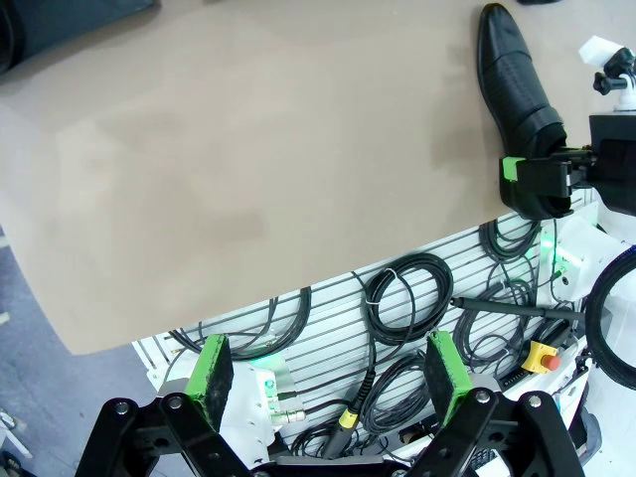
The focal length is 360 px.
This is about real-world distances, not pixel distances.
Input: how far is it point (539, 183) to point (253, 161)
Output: Around 0.279 m
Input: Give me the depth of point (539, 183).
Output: Around 0.289 m
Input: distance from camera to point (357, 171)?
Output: Around 0.381 m
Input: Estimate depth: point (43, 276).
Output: Around 0.327 m
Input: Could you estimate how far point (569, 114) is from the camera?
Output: Around 0.431 m
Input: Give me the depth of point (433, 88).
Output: Around 0.369 m
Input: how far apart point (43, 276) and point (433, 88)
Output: Around 0.499 m
